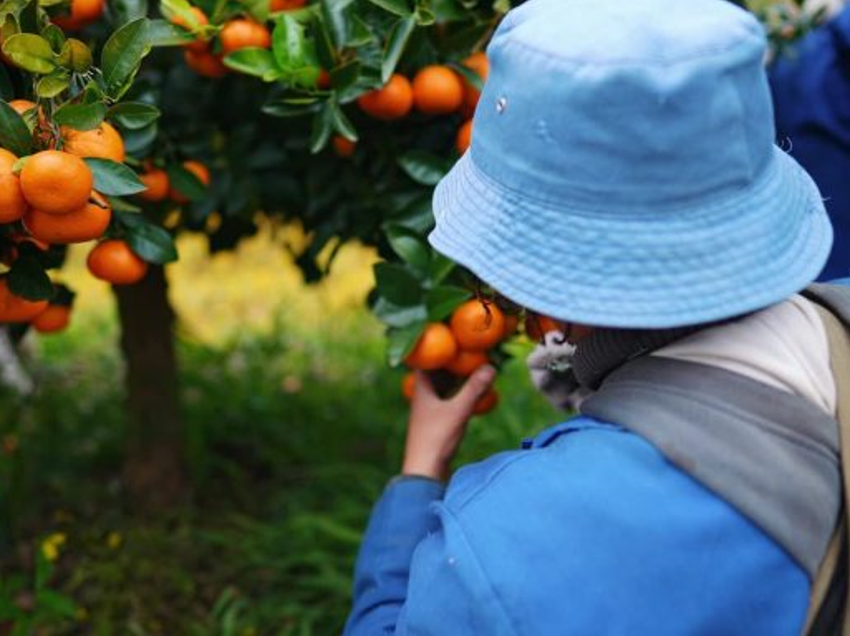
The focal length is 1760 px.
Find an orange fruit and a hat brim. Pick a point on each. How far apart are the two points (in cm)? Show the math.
Orange fruit: pixel (70, 222), depth: about 152.2 cm
Hat brim: pixel (638, 249), depth: about 129.3 cm
Gap in the image plane: about 46.8 cm
Depth gap = 152.2 - 129.3 = 22.9 cm
Distance = sqrt(gap in the image plane^2 + depth gap^2) = sqrt(46.8^2 + 22.9^2) = 52.1 cm
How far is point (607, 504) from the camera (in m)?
1.266
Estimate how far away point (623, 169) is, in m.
1.282
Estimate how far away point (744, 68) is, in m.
1.285
